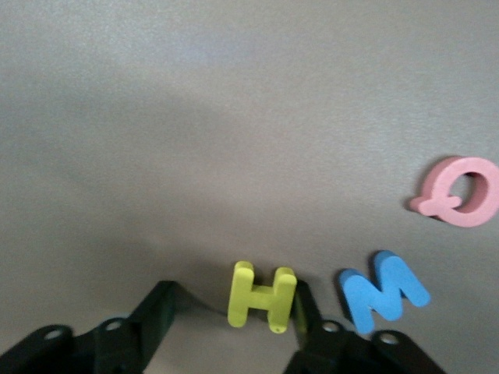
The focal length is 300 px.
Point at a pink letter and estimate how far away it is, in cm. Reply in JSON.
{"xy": [435, 202], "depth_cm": 13.6}
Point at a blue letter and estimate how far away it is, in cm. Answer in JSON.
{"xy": [395, 276], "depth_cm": 14.3}
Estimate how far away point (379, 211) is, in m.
0.14
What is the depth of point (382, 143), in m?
0.14
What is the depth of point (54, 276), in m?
0.15
